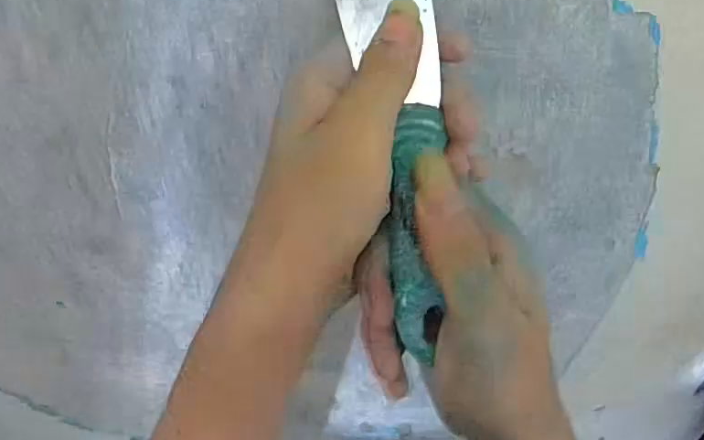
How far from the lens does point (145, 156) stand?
305 mm

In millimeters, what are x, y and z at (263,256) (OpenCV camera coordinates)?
(-33, 14, 208)

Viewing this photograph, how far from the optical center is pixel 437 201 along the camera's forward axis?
208mm

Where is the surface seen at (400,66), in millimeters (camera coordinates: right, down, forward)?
(19, -59, 212)

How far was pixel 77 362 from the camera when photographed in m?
0.48

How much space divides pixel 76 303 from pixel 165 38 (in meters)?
0.25

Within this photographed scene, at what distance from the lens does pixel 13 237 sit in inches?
14.02

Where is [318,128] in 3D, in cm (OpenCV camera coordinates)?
(-1.2, -3.3, 20.0)

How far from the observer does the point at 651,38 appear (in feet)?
0.82

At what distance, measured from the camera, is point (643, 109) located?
28.1 centimetres

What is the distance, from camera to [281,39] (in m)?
0.25

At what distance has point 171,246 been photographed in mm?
355

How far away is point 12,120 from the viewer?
284 millimetres
